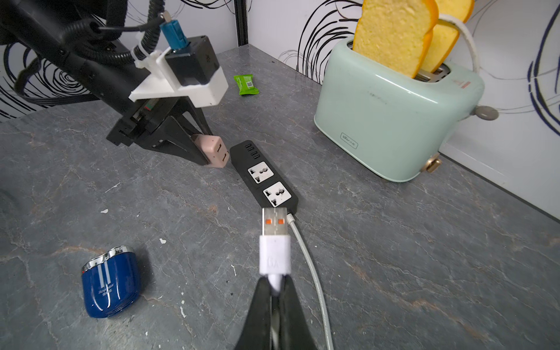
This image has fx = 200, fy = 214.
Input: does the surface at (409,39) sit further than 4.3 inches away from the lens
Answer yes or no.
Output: Yes
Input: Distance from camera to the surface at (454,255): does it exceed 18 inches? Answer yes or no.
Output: No
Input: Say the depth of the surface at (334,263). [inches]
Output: 11.1 inches
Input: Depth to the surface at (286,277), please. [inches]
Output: 3.5 inches
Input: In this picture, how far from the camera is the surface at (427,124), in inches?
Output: 10.4 inches
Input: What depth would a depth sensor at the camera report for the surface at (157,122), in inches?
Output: 8.1 inches
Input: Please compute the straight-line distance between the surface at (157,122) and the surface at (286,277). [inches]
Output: 7.8 inches
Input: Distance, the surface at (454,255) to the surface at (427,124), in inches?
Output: 7.5 inches
